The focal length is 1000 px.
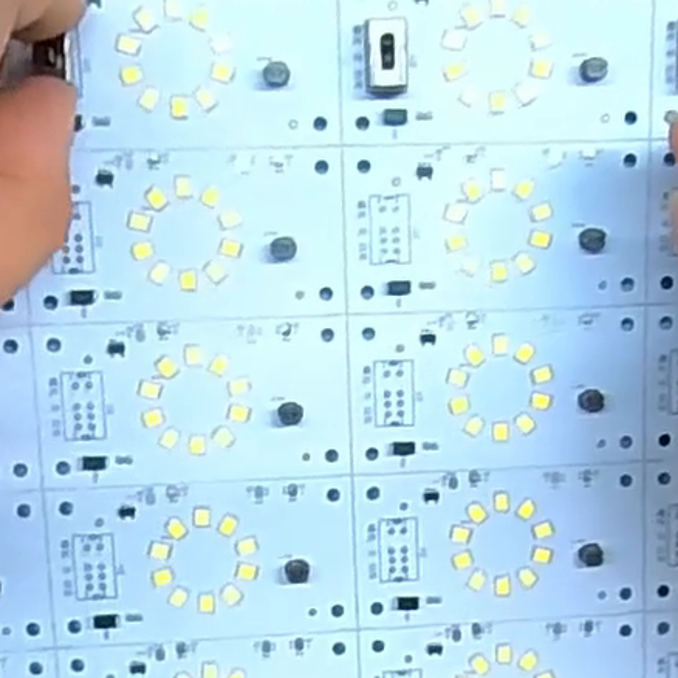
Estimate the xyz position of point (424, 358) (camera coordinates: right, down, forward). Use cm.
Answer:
(1.7, 0.4, 19.6)

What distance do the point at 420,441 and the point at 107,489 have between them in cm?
6.2

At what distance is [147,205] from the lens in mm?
191

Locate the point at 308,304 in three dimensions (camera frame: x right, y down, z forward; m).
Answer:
(-0.006, -0.007, 0.194)

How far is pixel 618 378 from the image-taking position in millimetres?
199

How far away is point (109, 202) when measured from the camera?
19.1cm

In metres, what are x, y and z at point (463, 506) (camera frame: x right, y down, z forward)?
(0.025, 0.034, 0.199)

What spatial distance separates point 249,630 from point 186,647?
1.3cm

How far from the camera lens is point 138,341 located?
19.4 cm

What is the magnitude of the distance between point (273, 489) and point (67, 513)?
4.0 centimetres

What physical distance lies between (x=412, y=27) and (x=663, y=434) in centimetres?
9.4

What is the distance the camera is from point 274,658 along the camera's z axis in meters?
0.200

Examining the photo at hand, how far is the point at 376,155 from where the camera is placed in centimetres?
19.2

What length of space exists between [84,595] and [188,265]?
68 millimetres

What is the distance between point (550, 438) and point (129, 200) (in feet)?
0.309

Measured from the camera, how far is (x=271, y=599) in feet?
0.654

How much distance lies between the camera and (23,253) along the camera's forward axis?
0.165 meters

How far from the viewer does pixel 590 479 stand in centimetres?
20.0
